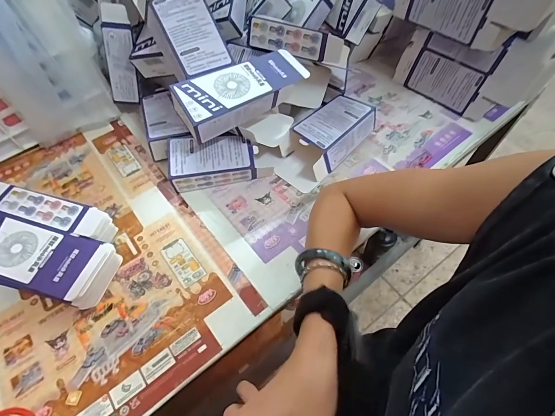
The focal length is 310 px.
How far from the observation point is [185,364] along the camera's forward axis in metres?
0.357

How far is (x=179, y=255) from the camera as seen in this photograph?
1.454ft

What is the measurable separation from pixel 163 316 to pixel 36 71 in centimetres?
38.8

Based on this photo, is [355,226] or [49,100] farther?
[49,100]

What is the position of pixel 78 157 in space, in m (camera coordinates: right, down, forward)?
(-0.356, -0.091, 0.553)

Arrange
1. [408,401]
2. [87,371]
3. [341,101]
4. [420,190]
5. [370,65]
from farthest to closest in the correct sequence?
[370,65], [341,101], [87,371], [420,190], [408,401]

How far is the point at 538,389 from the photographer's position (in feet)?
0.633

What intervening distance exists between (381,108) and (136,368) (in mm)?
583

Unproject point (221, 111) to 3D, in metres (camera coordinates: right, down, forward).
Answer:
(-0.077, -0.131, 0.423)

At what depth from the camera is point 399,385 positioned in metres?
0.301

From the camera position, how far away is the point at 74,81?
0.515 m

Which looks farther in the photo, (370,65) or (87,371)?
(370,65)

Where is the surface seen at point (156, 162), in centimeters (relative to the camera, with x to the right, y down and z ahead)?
(-21.0, -7.8, 53.6)

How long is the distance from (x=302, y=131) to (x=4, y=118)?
0.481 meters

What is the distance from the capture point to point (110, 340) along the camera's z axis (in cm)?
37.8

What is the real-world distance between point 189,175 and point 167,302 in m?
0.185

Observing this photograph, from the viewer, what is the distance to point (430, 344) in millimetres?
273

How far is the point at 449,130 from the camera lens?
0.566m

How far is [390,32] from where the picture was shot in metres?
0.643

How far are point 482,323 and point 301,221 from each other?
0.896 feet

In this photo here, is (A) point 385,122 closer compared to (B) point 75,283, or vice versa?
(B) point 75,283

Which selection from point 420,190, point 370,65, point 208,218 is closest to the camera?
point 420,190

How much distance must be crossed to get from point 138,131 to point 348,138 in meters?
0.390
